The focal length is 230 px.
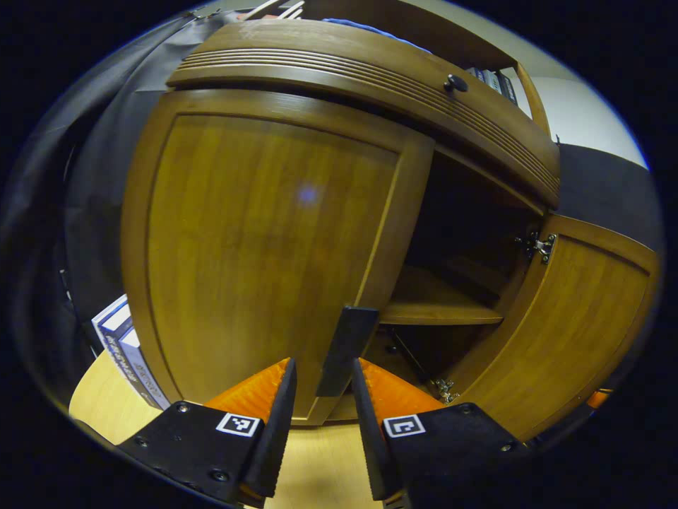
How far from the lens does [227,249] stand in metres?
0.17

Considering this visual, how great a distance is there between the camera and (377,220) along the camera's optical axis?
0.634 ft

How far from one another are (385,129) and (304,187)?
9.2cm

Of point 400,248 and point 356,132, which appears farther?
point 400,248

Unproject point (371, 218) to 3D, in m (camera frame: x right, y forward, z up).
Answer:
(0.029, 0.192, 0.035)

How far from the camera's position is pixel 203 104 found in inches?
4.82

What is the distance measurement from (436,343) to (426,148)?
19.58 inches

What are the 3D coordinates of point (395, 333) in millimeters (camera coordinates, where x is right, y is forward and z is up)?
(188, 692, -294)

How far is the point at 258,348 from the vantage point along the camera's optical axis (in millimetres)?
214

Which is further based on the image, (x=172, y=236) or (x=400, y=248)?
(x=400, y=248)

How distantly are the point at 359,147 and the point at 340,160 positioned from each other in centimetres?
2.2

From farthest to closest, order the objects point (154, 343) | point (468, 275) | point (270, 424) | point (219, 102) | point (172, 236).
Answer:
point (468, 275) > point (154, 343) > point (172, 236) > point (219, 102) > point (270, 424)

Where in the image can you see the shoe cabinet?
(371, 78)

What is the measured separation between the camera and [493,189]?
24.0cm

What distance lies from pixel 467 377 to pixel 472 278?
0.23 metres

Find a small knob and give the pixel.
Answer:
(455, 83)

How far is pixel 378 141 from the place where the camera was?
0.17 meters

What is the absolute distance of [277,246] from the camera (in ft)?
0.60

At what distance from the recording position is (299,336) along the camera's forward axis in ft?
0.71
